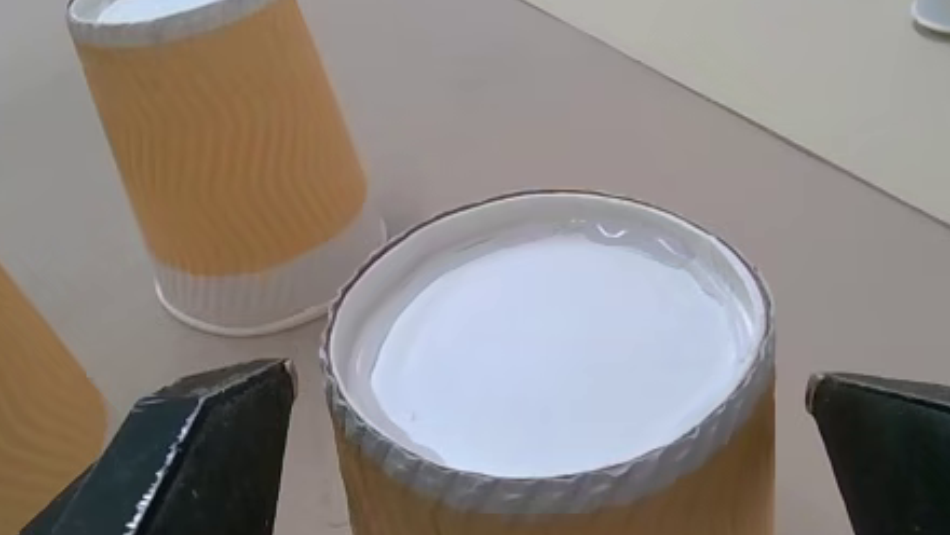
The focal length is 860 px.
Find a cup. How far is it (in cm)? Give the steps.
Pixel: (551, 361)
Opposite edges: (342, 475), (771, 475)
Apparent size = 771 - 342 = 429 px
Actual size ~ 4.8 cm
Distance from the camera = focal length * actual size / apparent size = 860 * 4.8 / 429 = 9.6 cm
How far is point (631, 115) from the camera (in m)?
0.31
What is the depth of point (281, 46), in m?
0.21
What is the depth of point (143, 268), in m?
0.27
